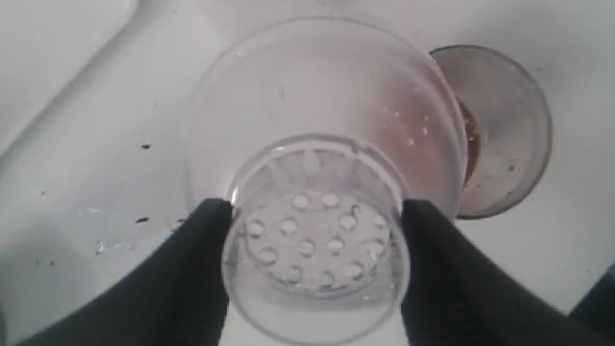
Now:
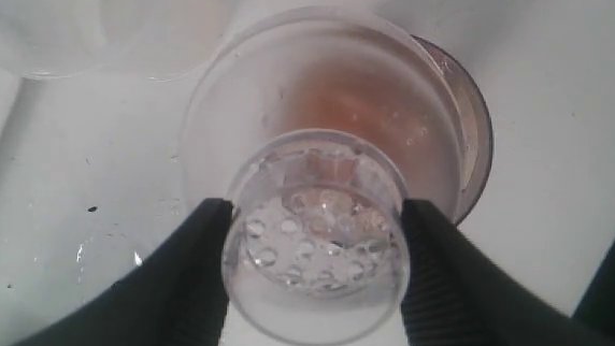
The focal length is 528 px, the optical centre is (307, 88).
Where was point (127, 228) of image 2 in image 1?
[172, 173]
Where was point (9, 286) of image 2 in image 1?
[42, 192]
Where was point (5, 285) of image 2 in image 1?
[40, 191]
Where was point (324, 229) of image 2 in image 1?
moved
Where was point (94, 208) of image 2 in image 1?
[147, 146]
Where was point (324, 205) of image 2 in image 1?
moved
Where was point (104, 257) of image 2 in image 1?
[142, 193]
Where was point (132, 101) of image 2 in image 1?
[213, 67]
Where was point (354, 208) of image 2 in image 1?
moved
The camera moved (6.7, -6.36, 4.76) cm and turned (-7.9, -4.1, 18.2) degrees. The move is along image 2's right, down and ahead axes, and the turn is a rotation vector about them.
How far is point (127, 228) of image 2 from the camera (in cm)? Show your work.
Match in image 1: (172, 173)
Lens distortion: small
Without the rotation = (172, 173) rotated by (7.9, 4.1, -18.2) degrees = (234, 131)
Shift in x = 234 - 127 = 107 px
Pixels from centre = 234 - 307 = -73 px
Depth = (focal length * move right - pixels from centre * move ahead) / shift = (528 * 6.7 - (-73) * 4.76) / 107 = (3537.6 - (-347.48)) / 107 = 3885.08 / 107 = 36.3 cm
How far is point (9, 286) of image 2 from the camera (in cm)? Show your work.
Match in image 1: (42, 192)
Lens distortion: small
Without the rotation = (42, 192) rotated by (7.9, 4.1, -18.2) degrees = (125, 184)
Shift in x = 125 - 9 = 116 px
Pixels from centre = 125 - 307 = -182 px
Depth = (focal length * move right - pixels from centre * move ahead) / shift = (528 * 6.7 - (-182) * 4.76) / 116 = (3537.6 - (-866.32)) / 116 = 4403.92 / 116 = 38.0 cm
